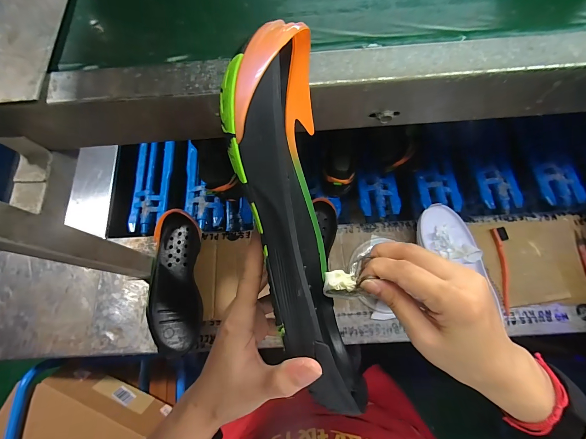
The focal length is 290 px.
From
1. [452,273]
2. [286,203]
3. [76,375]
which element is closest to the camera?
[286,203]

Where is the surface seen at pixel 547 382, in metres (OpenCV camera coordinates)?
(0.186, 0.119, 0.209)

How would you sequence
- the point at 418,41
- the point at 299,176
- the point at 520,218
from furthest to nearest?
the point at 520,218, the point at 418,41, the point at 299,176

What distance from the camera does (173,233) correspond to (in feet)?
1.967

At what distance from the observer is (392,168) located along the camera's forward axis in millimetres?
633

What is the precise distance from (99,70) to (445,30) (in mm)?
346

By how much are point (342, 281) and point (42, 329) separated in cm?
67.3

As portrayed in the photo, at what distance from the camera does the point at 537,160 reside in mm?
694

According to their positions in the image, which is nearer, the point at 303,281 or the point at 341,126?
the point at 303,281

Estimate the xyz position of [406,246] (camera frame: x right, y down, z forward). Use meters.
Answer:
(0.093, 0.022, 0.232)

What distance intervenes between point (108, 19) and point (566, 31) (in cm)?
46.3

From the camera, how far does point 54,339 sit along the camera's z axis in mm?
577

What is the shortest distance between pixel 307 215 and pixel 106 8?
1.023 ft

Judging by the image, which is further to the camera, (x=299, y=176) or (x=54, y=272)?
(x=54, y=272)

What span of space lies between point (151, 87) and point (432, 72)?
0.269 metres

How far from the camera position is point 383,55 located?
27.5cm

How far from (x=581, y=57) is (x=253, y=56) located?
1.052 ft

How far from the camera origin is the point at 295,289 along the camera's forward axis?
0.605 feet

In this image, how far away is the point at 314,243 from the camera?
268 millimetres

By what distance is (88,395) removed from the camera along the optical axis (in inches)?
26.45

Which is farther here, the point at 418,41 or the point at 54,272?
the point at 54,272

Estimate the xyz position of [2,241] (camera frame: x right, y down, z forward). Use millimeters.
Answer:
(-291, 22, 286)

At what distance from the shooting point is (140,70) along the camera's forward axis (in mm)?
281
